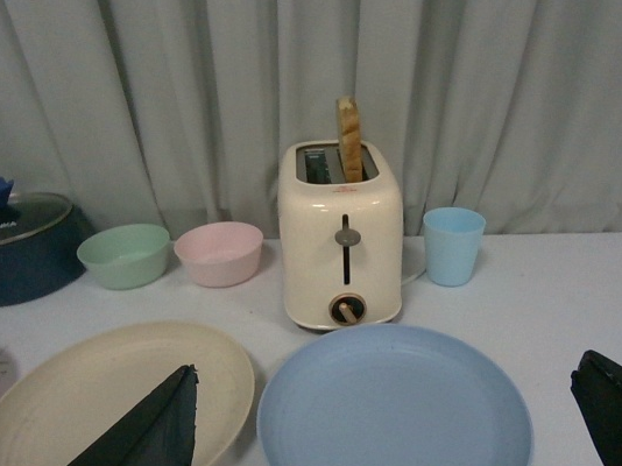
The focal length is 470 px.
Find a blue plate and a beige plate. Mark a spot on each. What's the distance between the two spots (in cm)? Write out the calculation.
Blue plate: at (395, 428), depth: about 40.3 cm
Beige plate: at (84, 399), depth: about 43.9 cm
Gap across the image: about 29.1 cm
Depth gap = 43.9 - 40.3 = 3.6 cm
Total distance = sqrt(gap across the image^2 + depth gap^2) = sqrt(29.1^2 + 3.6^2) = 29.3 cm
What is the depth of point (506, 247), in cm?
69.2
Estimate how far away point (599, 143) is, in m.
0.632
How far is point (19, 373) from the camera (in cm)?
48.6
